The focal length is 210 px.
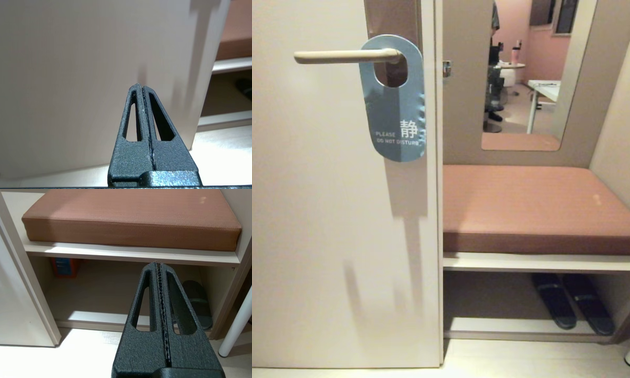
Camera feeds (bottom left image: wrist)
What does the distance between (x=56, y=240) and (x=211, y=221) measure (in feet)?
1.629

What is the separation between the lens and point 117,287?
104.6cm

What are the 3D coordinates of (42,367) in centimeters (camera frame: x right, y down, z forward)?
(-31.9, 32.4, 81.5)

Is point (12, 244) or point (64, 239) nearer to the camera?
point (12, 244)

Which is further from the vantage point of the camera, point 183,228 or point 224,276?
point 224,276

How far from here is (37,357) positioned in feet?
2.772

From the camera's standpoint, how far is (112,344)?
890 millimetres

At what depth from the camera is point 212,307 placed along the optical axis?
85.5 cm

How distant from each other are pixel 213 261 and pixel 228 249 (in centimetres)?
7.5

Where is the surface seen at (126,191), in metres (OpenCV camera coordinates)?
(0.004, -0.348, 0.781)

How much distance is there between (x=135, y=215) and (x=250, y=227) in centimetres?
33.2

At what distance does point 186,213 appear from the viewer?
2.105 ft

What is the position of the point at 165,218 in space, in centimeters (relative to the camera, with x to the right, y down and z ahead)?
(12.3, -19.9, 62.5)

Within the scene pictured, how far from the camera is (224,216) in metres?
0.626

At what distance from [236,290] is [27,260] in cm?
67.0

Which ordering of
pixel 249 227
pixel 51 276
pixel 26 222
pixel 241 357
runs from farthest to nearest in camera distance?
pixel 51 276
pixel 241 357
pixel 26 222
pixel 249 227

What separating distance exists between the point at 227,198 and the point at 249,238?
0.263 m

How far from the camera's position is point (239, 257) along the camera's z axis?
0.601 meters

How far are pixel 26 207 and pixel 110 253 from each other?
493 mm

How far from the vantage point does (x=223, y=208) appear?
66.3 cm

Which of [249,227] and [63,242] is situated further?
[63,242]

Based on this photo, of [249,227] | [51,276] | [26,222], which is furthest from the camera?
[51,276]

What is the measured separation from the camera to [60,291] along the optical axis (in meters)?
1.029
